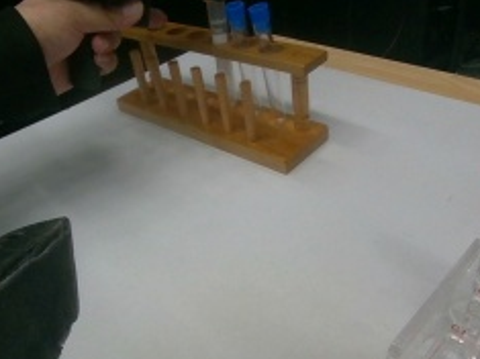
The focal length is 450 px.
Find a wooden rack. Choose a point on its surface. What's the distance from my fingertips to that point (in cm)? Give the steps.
Where the fingertips would meet: pixel (281, 243), depth ≈ 11.2 cm
Wooden rack: pixel (270, 135), depth ≈ 40.7 cm
Forward = object depth − fingertip depth = 40.7 − 11.2 = 29.5 cm
Right of the fingertips ≈ 1.4 cm
Down from the fingertips ≈ -7.7 cm
Total distance = √(forward² + right² + down²) = √(29.5² + 1.4² + (-7.7)²) = 30.5 cm
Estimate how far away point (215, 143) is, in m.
0.424
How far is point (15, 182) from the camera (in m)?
0.422
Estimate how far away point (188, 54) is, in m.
0.622
